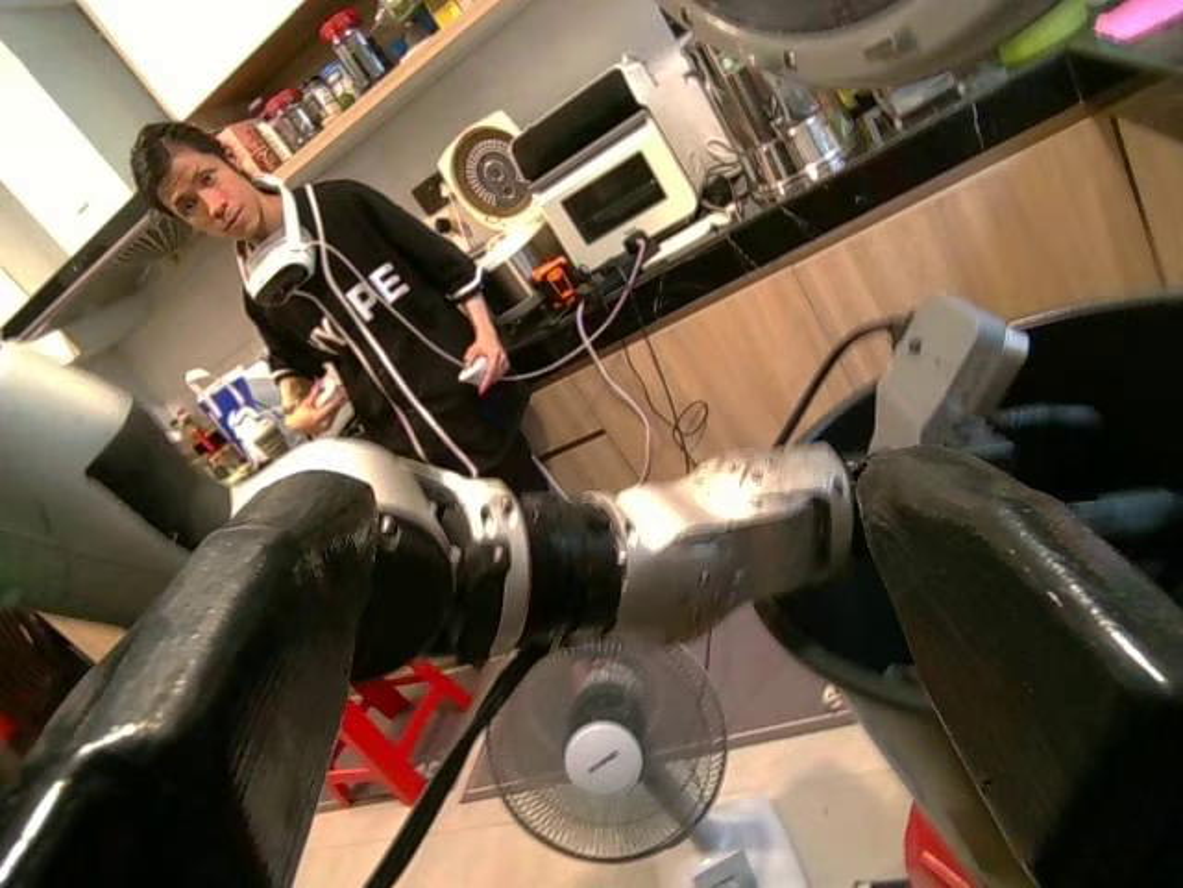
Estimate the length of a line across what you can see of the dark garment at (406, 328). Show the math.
Physical span ≈ 32.5 cm
Opposite edges: (354, 409), (458, 249)
Span in pixels = √((458 − 354)² + (409 − 249)²) = 191 px
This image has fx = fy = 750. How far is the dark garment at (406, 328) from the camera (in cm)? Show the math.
Depth = focal length × physical span / span in pixels = 750 × 32.5 / 191 = 127.6 cm
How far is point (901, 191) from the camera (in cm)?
104.2
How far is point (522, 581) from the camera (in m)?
0.254
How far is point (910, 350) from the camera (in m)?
0.299
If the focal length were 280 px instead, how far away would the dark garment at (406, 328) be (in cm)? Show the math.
Depth = focal length × physical span / span in pixels = 280 × 32.5 / 191 = 47.6 cm
